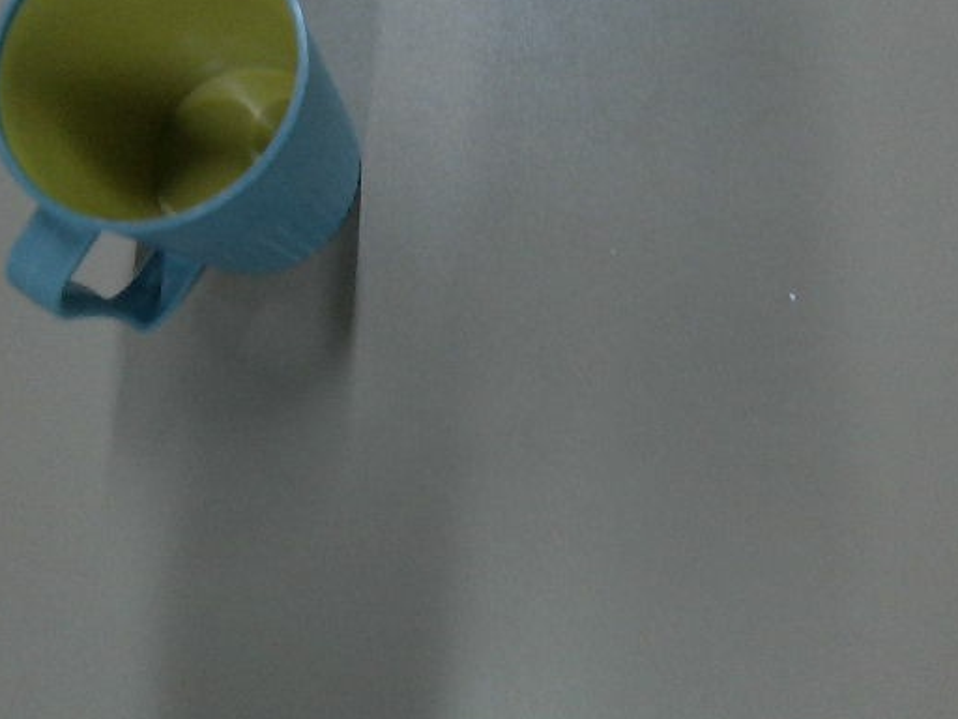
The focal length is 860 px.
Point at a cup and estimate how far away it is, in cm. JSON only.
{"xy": [167, 113], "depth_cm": 29.0}
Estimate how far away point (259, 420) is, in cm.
30.0
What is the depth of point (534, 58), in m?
0.309
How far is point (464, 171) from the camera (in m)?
0.306
